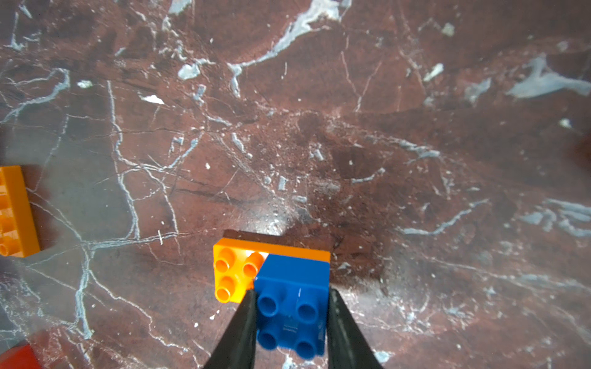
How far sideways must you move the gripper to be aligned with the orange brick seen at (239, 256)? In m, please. left: 0.029 meters
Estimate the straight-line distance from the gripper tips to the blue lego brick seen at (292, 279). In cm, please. 1.2 centimeters
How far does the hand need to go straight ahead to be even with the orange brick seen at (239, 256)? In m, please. 0.022 meters
